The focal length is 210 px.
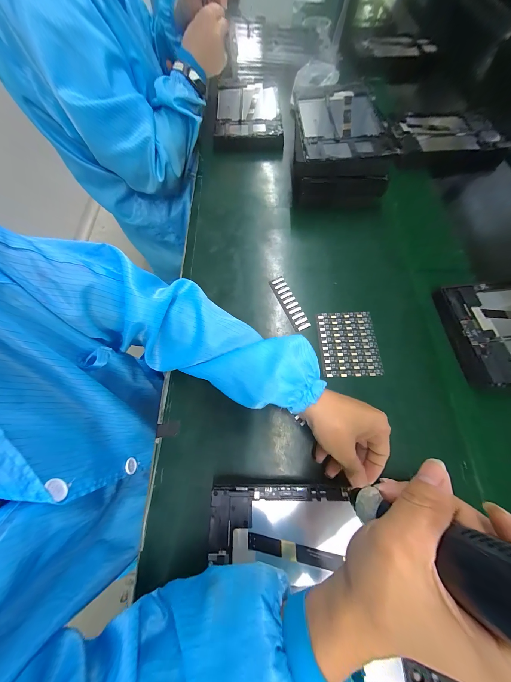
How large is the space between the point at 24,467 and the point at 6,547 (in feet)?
0.164

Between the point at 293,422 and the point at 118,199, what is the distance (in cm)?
66.2

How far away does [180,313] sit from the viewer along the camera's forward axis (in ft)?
0.833

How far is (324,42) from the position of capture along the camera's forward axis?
60.5 cm

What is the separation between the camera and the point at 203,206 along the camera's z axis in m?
0.426

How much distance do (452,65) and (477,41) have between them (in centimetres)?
7.4

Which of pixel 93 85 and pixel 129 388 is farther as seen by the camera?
pixel 93 85

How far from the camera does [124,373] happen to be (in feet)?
0.899

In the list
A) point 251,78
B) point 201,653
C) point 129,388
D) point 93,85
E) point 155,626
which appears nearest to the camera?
point 201,653

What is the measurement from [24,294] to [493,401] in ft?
1.705

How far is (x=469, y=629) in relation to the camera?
3.77 inches

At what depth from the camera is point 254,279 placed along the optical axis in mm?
359

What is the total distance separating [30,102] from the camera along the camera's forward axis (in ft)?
1.200

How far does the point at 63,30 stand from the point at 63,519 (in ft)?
1.945

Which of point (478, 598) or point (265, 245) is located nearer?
point (478, 598)

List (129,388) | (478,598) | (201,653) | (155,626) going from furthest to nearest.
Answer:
(129,388) → (155,626) → (201,653) → (478,598)

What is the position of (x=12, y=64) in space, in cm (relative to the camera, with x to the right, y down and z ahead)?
(-36.5, -41.5, 32.2)

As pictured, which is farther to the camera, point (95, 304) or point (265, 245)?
point (265, 245)

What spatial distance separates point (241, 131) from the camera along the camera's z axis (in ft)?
1.526

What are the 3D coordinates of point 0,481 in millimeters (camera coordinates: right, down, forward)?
(-166, 92, 140)

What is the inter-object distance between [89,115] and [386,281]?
56.6 cm

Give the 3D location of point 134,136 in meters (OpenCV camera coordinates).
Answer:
(-0.224, -0.376, 0.396)

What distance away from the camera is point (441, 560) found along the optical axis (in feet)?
0.357
